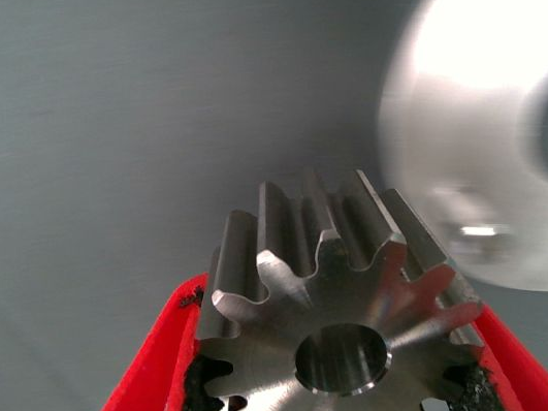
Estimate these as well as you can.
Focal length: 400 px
Query: Say whether point (199, 361) is located less than 100 millimetres from the camera that shot this. Return a boolean.
Result: True
Query: Which has the larger distance to the camera, point (215, 335) or point (197, 54)?
Result: Point (197, 54).
Query: Is point (313, 19) out past 200 millimetres from the camera? Return a boolean.
Result: False
Query: For my depth test, please say which of point (369, 103) and point (333, 236) is the farther object.
Result: Point (369, 103).
Query: 61 millimetres — is point (154, 94) closer than that to the camera? Return a boolean.
Result: False
Query: How far would I have to move to get from point (313, 19) to point (215, 335) in a straight line? A rough figure will do. Spell it out.
Result: Ninety-four millimetres.
